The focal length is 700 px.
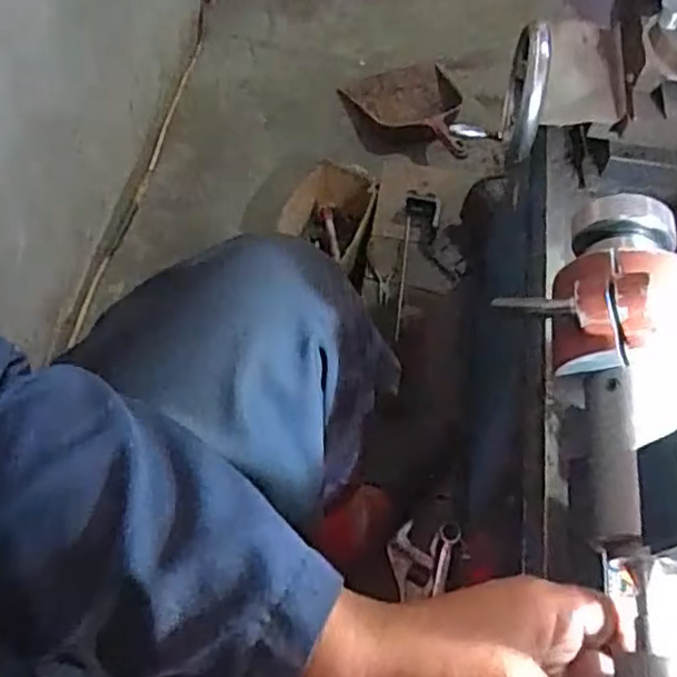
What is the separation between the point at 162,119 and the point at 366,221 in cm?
54.1

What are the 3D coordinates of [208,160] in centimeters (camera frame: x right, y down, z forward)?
(-26.3, -36.9, 139.0)

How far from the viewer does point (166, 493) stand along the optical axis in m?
0.345

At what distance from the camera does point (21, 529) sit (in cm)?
33.4

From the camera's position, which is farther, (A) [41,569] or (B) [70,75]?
(B) [70,75]

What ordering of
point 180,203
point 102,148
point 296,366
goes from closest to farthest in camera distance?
point 296,366 < point 102,148 < point 180,203

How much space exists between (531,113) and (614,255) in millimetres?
305

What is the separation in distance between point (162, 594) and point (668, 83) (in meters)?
0.546

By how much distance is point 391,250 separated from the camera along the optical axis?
1.143 meters

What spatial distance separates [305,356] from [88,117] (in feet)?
3.008

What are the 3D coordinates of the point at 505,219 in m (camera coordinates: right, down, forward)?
(0.249, -0.186, 1.032)

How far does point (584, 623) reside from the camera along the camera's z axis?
33.5 centimetres

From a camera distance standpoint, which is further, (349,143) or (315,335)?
(349,143)

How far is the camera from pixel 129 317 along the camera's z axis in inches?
17.45

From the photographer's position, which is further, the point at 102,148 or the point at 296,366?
the point at 102,148

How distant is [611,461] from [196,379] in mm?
227

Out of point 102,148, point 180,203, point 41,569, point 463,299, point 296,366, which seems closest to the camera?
point 41,569

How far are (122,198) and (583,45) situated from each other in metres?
0.945

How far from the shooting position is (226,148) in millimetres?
1403

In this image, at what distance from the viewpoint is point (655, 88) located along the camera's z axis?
58.2cm

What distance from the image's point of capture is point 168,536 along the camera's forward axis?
0.330m

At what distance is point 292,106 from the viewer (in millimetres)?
1459

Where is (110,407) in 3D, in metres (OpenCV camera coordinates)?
(-0.114, 0.030, 0.368)
